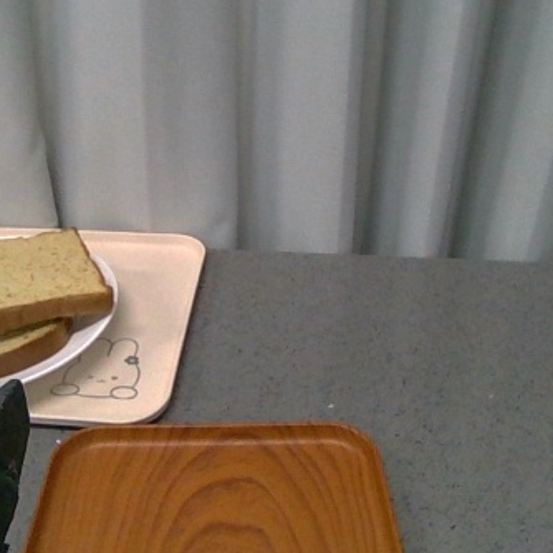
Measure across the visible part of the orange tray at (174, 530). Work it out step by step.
True size ≈ 21.9 cm
Edge pixels: (32, 530), (396, 530)
Size in pixels = 396 - 32 = 364 px
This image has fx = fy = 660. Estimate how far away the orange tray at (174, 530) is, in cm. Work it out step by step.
Distance = focal length · true size / size in pixels = 660 · 21.9 / 364 = 39.7 cm
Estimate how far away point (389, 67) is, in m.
0.617
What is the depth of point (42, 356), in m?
0.498
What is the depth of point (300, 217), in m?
0.678
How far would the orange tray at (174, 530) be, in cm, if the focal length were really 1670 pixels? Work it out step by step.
Distance = focal length · true size / size in pixels = 1670 · 21.9 / 364 = 100.5 cm
